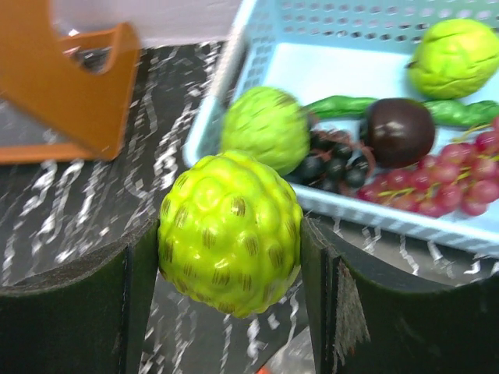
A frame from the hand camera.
I'm about to grab the bumpy lime-green ball at (x=231, y=216). How wide is it? 67mm.
depth from camera for the light-blue plastic basket 348mm.
Give an estimate of the distance between the bumpy lime-green ball at (x=231, y=216) and the light-blue plastic basket at (x=317, y=50). 299mm.
